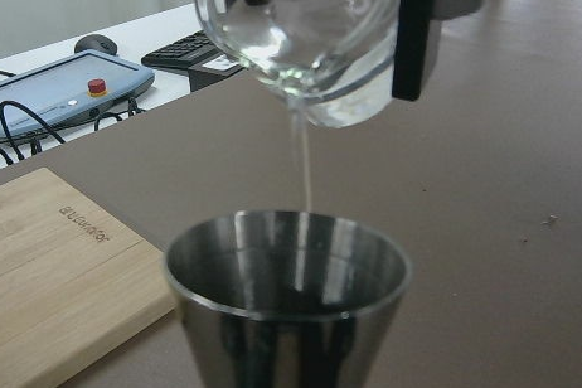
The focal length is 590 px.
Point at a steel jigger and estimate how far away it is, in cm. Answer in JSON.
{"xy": [287, 297], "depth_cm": 13.4}
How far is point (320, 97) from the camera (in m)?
0.15
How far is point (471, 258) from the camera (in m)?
0.43
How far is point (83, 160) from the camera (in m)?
0.62
